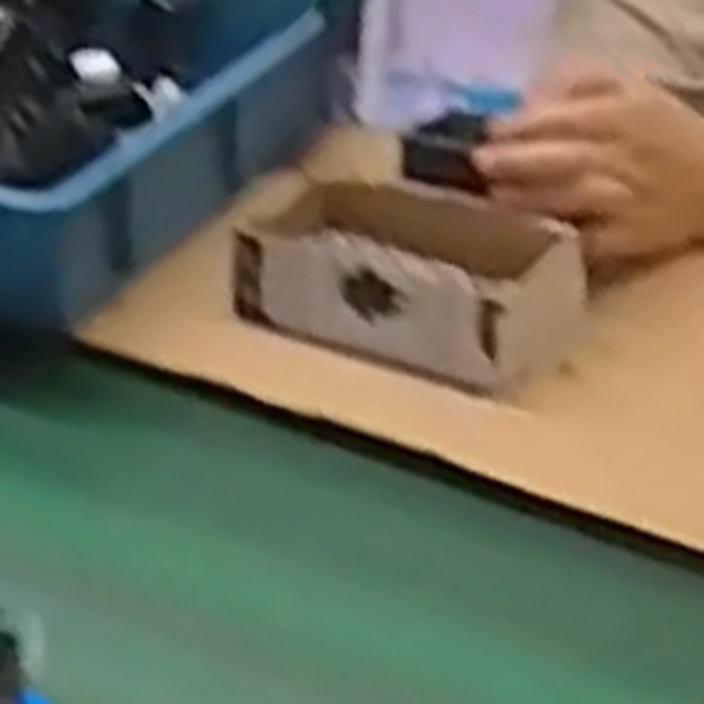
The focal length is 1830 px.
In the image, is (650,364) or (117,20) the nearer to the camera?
(650,364)

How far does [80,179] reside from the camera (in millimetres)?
997

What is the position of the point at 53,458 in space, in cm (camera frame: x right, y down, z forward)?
(-16.3, 5.8, 99.2)

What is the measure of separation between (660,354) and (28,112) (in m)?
0.40

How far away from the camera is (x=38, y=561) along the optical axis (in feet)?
3.02

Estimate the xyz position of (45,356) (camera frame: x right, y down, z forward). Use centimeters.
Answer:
(-17.7, 0.3, 104.9)

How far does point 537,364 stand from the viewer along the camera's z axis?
0.99 m

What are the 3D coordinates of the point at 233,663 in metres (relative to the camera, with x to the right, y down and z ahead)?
(-0.056, 0.146, 0.861)

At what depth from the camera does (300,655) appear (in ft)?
2.82

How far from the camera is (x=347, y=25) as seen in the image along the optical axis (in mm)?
1213

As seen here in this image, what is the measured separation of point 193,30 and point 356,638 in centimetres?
55.9

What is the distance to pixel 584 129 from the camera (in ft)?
3.40

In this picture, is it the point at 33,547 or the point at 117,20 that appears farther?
the point at 117,20

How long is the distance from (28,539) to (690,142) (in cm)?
44.1

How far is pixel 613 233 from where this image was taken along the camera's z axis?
1.05m

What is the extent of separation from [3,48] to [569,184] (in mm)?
357

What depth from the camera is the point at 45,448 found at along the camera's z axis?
39.32 inches

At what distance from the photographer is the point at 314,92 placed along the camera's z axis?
125.0cm

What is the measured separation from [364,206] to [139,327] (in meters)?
0.15

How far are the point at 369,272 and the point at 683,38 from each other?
335 millimetres
